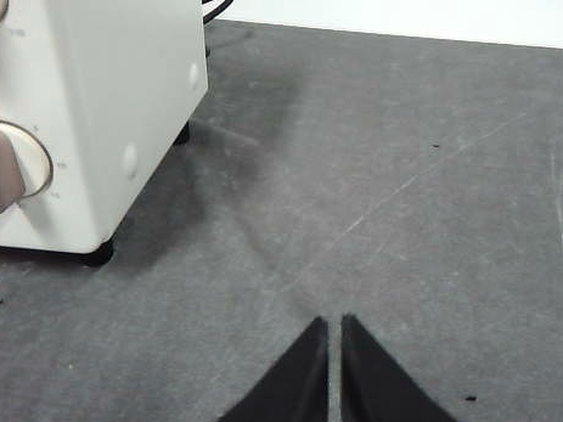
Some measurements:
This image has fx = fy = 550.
From the viewpoint of this photo, point [339, 91] is 527 millimetres away.
Point [546, 40] sits 650 millimetres from the camera.
Comparing how far point [225, 390] and point [427, 283] are from the camera, the nearer is point [225, 390].
When point [252, 134] and point [499, 319] are compared by distance to the camera, the closer is point [499, 319].
Point [85, 363] has a depth from the camera of 262 millimetres.
